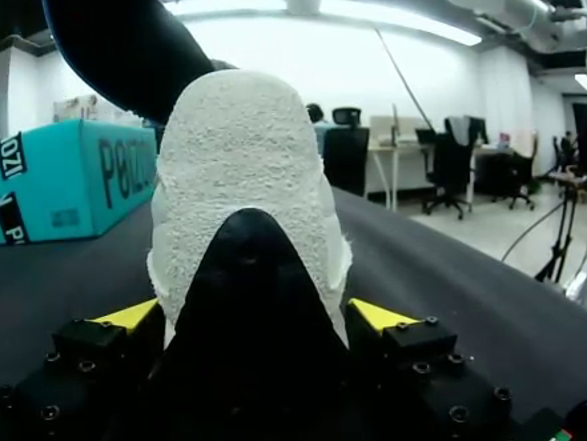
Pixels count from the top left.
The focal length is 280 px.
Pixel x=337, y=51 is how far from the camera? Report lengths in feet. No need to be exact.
approx. 10 ft
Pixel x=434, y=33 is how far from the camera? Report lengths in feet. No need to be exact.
approx. 11 ft
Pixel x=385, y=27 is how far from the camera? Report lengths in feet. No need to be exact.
approx. 10 ft
